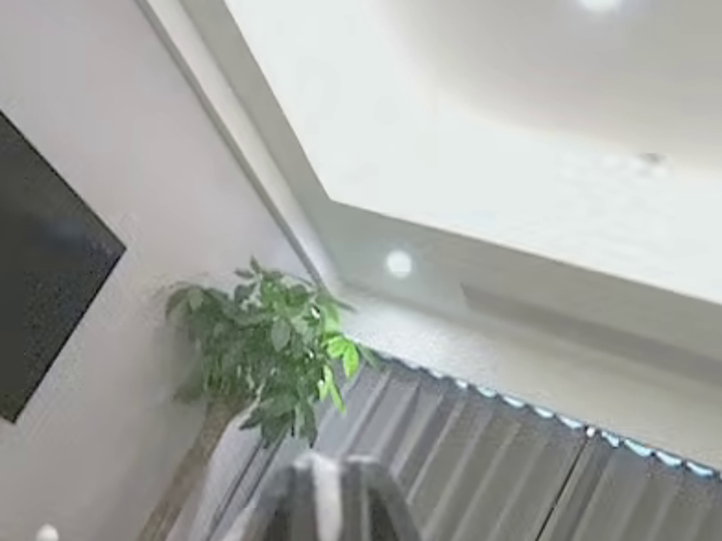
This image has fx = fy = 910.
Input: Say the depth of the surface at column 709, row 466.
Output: approximately 357cm
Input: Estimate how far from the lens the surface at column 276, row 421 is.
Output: approximately 335cm
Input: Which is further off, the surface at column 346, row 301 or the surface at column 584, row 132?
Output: the surface at column 346, row 301
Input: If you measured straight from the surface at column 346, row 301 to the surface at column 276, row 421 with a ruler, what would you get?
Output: approximately 124cm
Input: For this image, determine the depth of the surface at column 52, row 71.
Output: approximately 281cm
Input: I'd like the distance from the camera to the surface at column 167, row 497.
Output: approximately 346cm
